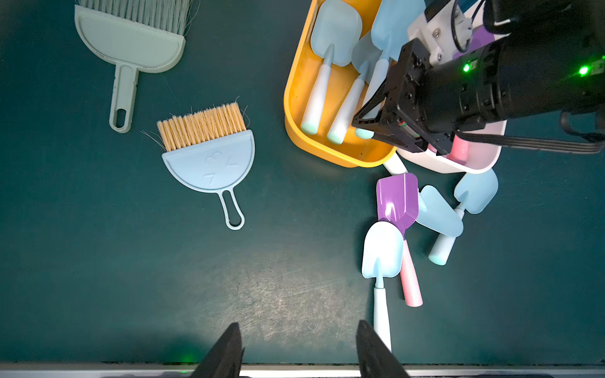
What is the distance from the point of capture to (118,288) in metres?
0.27

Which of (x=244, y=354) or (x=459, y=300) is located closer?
(x=244, y=354)

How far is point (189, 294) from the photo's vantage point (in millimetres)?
290

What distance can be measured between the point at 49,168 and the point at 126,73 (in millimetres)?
144

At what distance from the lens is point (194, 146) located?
0.924 feet

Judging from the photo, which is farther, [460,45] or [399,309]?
[399,309]

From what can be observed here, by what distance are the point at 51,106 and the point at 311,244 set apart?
0.37 metres

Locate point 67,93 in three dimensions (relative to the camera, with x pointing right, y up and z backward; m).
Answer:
(-0.287, 0.123, -0.261)

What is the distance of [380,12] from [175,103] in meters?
0.28

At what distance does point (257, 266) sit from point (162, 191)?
0.16m

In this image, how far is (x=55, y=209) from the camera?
10.20 inches

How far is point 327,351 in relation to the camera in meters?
0.33

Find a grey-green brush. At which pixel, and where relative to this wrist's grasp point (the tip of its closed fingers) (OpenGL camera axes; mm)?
[130, 42], offset (-211, 235, -169)

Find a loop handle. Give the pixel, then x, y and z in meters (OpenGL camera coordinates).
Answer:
(225, 200), at (-0.105, -0.001, -0.298)

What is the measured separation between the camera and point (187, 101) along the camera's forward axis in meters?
0.29

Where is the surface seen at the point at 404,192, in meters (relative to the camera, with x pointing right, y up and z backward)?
(0.168, 0.010, -0.339)

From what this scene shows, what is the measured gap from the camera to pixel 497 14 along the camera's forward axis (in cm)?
12.3

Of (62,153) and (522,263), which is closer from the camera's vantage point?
(62,153)

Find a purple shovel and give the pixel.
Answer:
[397, 199]

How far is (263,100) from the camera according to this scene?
1.016 ft
